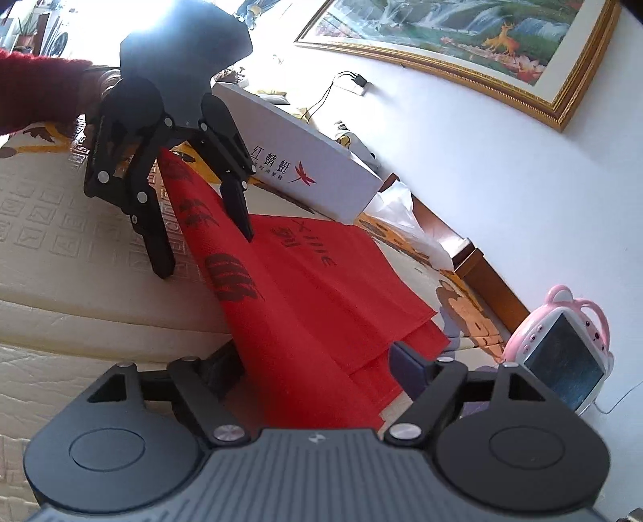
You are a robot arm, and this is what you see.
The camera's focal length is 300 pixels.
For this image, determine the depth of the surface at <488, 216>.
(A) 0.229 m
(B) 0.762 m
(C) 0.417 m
B
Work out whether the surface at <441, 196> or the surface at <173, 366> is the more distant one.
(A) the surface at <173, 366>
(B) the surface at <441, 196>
B
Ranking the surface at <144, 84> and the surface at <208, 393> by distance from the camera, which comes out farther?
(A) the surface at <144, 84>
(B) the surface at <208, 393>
A
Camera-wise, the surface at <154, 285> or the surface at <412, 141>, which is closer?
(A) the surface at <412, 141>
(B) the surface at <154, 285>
B
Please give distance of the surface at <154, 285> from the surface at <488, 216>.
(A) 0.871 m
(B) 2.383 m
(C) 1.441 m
A
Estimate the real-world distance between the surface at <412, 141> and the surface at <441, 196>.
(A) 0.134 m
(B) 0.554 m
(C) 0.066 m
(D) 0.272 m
D
